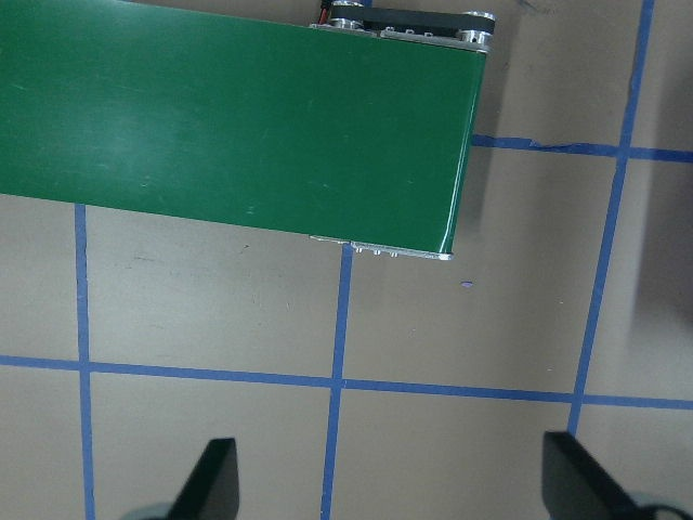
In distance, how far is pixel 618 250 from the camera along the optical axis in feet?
1.52

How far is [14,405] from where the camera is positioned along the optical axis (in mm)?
493

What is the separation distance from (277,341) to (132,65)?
0.870 ft

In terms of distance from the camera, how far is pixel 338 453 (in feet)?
1.66

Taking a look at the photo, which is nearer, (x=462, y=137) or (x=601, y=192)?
(x=462, y=137)

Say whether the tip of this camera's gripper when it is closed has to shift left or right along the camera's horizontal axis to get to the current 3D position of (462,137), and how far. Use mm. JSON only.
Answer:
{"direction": "right", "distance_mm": 71}

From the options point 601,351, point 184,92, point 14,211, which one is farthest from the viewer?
point 601,351

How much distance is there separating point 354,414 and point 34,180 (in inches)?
13.61

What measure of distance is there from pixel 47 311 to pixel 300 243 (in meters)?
0.25

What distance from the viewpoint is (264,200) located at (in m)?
0.38

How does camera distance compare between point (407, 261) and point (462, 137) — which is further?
point (407, 261)

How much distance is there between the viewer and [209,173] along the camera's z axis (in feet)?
1.24

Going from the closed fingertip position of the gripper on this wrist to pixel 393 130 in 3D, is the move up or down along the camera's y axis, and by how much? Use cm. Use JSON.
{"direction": "up", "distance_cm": 15.4}

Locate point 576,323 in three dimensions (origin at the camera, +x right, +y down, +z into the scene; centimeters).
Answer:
(21.4, 6.4, 47.9)

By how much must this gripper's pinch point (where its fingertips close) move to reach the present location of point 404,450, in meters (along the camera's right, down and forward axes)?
(0.041, 0.136, 0.347)

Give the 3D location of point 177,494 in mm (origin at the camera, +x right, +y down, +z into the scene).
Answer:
(-182, 246, 516)

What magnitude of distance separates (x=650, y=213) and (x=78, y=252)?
52.7 centimetres

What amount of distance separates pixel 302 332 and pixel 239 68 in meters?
0.24

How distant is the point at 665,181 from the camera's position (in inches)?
17.75

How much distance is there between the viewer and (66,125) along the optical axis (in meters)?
0.37

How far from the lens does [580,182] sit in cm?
45.0

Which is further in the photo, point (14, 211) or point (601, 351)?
point (601, 351)

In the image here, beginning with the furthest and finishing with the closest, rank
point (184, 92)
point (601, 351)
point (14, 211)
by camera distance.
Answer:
point (601, 351) → point (14, 211) → point (184, 92)

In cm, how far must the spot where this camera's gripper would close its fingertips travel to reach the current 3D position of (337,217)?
24.1

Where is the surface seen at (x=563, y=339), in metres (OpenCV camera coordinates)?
(0.203, 0.080, 0.483)

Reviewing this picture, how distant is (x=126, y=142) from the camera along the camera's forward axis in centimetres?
37.3
